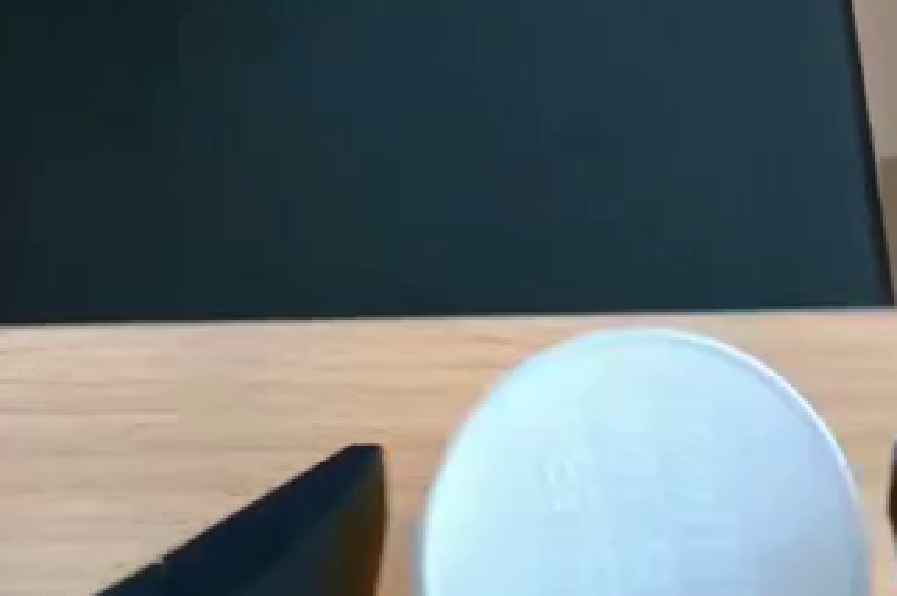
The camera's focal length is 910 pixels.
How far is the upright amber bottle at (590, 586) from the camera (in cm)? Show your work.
Real size ≈ 4.5 cm
Edge pixels: (419, 586), (867, 586)
Size in the image = 867 - 419 = 448 px
Distance = focal length × real size / size in the image = 910 × 4.5 / 448 = 9.1 cm
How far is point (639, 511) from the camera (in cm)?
9.2
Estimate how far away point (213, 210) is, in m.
0.21
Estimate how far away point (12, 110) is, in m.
0.21
